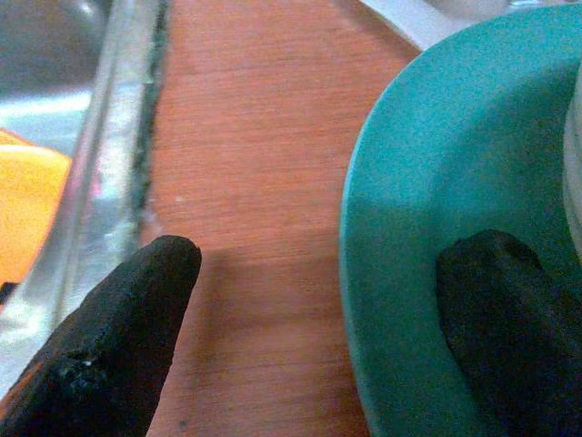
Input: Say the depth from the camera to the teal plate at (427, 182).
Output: About 0.105 m.
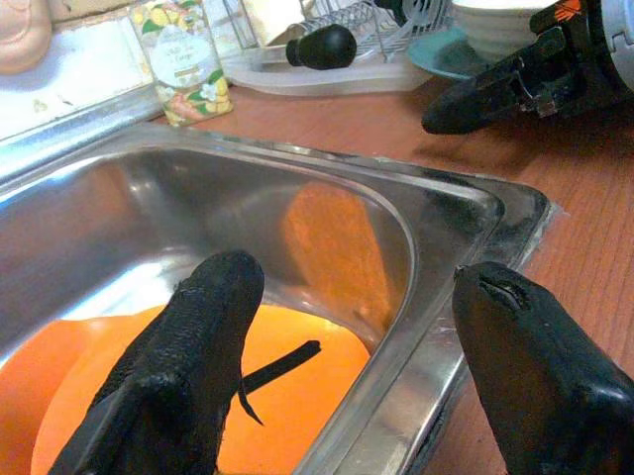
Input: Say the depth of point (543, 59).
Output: About 0.207 m.
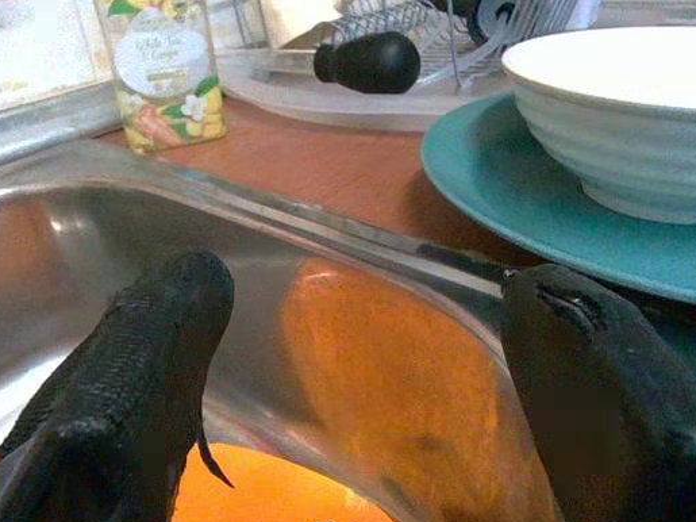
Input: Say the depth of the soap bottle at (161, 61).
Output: About 0.361 m.
